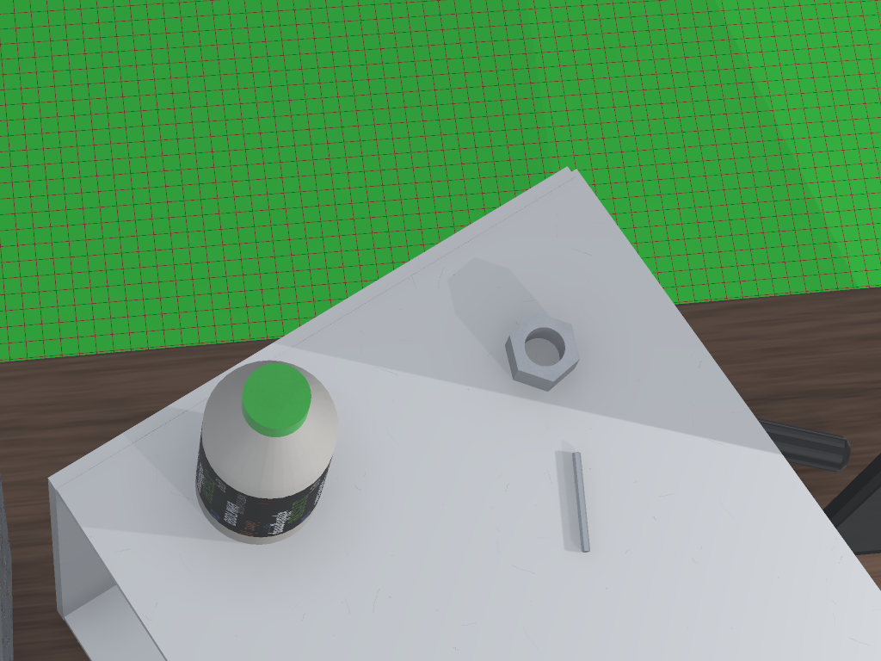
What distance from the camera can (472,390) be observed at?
130.0 centimetres

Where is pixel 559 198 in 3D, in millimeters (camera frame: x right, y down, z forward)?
(61, -68, 1339)

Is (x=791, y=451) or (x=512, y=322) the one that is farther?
(x=791, y=451)

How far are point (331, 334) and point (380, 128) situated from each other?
129.5 centimetres

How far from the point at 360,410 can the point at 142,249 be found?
1249 mm

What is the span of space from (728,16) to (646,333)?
139.7cm

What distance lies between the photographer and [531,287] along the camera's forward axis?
1.322 metres

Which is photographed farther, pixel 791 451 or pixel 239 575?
pixel 791 451

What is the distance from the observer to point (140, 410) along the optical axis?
157.7 centimetres

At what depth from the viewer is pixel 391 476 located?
1280 millimetres

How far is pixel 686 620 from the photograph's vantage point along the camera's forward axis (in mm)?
1275

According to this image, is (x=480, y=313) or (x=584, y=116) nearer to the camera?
(x=480, y=313)

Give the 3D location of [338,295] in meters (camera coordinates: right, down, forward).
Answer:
(-0.099, -0.034, 2.518)

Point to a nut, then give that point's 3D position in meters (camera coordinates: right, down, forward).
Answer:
[550, 333], at (0.055, 0.002, 1.304)

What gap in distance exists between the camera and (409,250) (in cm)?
254.2

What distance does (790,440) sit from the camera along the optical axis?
160.0 centimetres

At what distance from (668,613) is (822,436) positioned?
35.8cm

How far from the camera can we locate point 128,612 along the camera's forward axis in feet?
5.018
